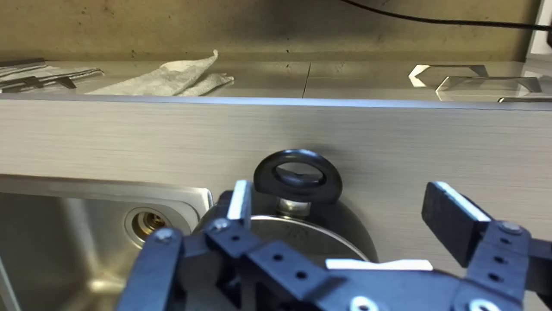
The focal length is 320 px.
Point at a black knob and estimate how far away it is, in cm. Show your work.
Pixel: (298, 187)
Edges: (254, 172), (340, 178)
Size in pixels = sqrt((340 - 254)^2 + (178 - 172)^2) = 86 px
Actual size: about 7.8 cm
Depth = focal length * actual size / size in pixels = 320 * 7.8 / 86 = 29.0 cm
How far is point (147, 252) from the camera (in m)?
0.099
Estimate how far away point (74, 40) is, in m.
1.221
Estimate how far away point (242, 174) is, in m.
0.409
